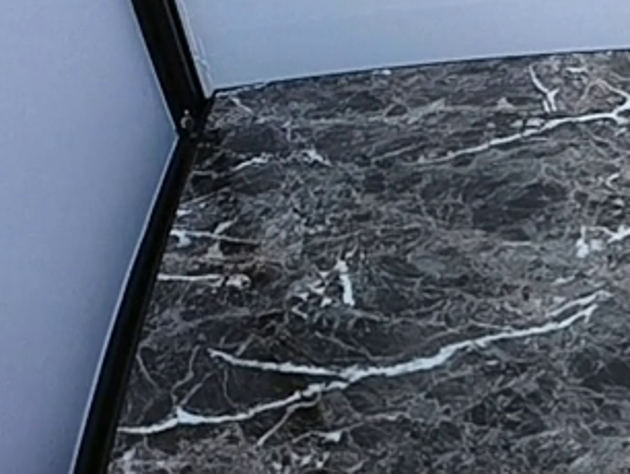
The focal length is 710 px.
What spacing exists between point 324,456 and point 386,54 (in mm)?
402

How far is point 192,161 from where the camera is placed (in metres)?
0.567

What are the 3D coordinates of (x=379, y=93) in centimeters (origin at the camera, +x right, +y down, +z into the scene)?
(5.3, -11.9, 58.1)

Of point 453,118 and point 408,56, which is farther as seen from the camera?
point 408,56

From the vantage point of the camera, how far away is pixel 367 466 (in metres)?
0.342

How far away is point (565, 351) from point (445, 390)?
6.9 cm

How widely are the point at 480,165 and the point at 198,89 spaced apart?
30.4 cm

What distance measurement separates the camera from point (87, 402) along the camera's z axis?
0.438 m

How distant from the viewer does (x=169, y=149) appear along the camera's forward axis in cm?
63.1

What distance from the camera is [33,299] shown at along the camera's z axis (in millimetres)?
413

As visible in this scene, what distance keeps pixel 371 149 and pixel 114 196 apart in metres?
0.200

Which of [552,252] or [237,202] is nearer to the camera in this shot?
[552,252]

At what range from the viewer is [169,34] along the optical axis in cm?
61.7

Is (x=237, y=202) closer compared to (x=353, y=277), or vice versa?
(x=353, y=277)

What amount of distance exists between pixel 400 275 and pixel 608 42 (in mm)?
340

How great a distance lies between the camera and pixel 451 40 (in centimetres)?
61.7

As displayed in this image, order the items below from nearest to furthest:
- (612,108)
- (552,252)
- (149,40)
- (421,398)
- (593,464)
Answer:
(593,464) < (421,398) < (552,252) < (612,108) < (149,40)

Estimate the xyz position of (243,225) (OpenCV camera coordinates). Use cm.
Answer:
(-5.0, -0.8, 49.5)

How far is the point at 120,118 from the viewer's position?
555 millimetres

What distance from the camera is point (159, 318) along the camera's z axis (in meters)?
0.449

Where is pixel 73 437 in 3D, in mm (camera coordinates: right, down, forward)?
(-155, 125, 419)

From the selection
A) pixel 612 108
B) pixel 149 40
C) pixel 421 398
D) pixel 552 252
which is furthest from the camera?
pixel 149 40

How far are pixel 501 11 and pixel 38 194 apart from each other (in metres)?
0.414
